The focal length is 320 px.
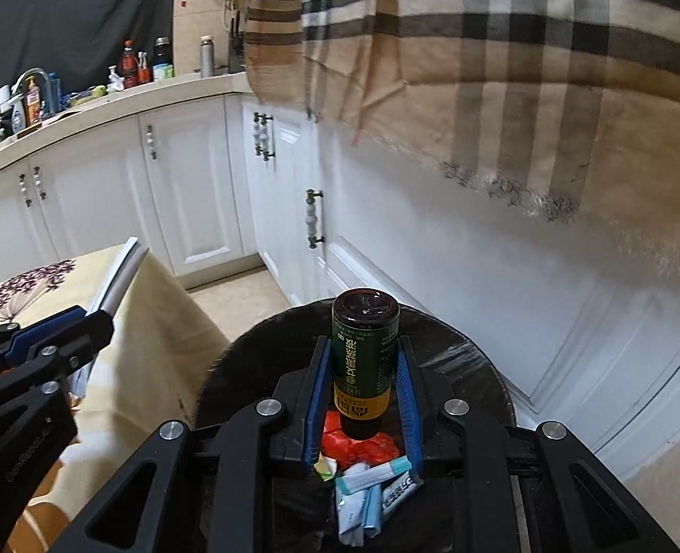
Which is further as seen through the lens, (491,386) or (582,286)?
(491,386)

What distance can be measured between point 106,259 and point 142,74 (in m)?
1.407

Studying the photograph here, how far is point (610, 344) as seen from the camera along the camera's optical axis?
0.181 meters

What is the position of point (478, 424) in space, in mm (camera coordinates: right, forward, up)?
(34, 69, -38)

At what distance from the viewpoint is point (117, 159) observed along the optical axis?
0.807 m

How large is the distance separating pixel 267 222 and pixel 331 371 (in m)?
0.918

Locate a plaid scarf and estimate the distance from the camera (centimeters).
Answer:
[545,60], 12.4 centimeters

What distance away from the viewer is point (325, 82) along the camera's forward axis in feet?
1.062

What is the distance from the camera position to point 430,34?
18.2 cm

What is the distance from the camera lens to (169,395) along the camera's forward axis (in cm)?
27.0

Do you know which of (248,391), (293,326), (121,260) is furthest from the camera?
(293,326)

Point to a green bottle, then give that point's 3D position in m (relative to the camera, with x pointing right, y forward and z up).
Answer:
[364,348], at (0.008, 0.106, -0.024)

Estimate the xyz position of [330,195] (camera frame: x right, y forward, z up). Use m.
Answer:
(-0.018, 0.538, 0.138)

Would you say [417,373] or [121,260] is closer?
[417,373]

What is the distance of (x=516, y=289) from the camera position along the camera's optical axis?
0.258 meters

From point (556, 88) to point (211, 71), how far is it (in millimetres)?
1480

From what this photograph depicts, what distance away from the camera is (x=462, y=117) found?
0.193 metres

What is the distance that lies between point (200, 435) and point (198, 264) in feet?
4.031

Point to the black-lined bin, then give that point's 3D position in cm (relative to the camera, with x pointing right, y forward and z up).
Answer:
[473,357], at (12.5, 27.9, -7.8)

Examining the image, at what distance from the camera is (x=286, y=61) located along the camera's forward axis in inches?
15.95
